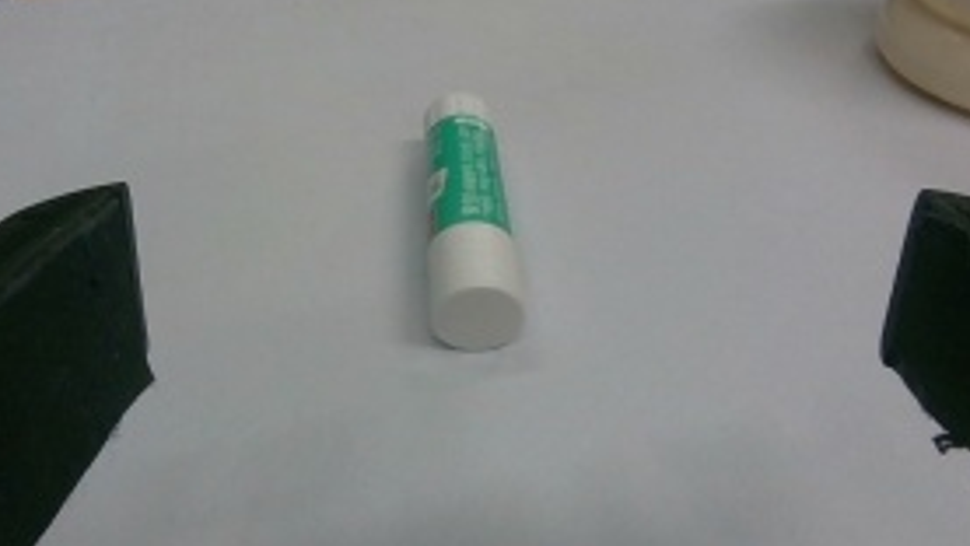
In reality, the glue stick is 21 mm wide.
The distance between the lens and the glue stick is 203 mm.
